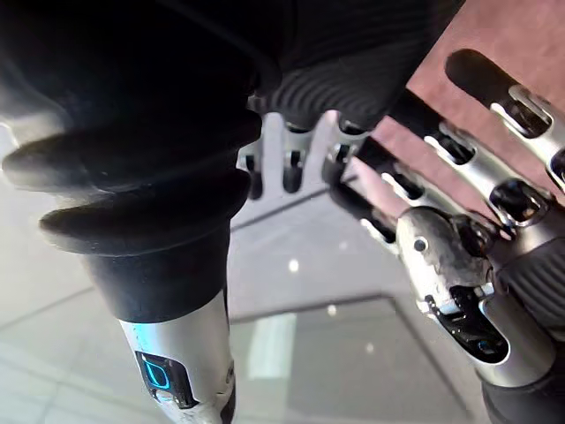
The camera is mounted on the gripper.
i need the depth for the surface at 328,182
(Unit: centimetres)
It's about 18.8 centimetres away.
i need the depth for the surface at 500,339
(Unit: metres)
Its depth is about 0.125 metres.
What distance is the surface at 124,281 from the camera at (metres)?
The camera is 0.069 metres from the surface at 124,281.
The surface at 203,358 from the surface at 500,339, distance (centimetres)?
Roughly 13.5 centimetres.
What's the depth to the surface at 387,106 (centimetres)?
Around 9.3 centimetres.
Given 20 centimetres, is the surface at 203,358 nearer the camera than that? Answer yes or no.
yes
